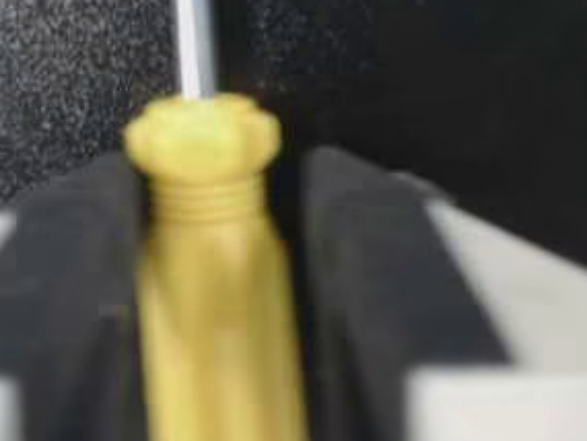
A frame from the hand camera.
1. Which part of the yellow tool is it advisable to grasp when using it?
Handle
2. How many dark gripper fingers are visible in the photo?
There are two dark gripper fingers visible.
3. What is the Euclidean distance between the yellow handle at x=217, y=361 and pixel x=141, y=388? I need it in cm. Tell me briefly.
I get 2.8 cm.
4. Looking at this photo, is pixel x=314, y=427 farther from the camera than the yellow handle at x=217, y=361? Write 1 for yes and 0 for no.
1
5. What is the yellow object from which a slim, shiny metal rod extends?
It is a screwdriver.
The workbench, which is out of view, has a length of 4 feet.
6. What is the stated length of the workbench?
4 feet
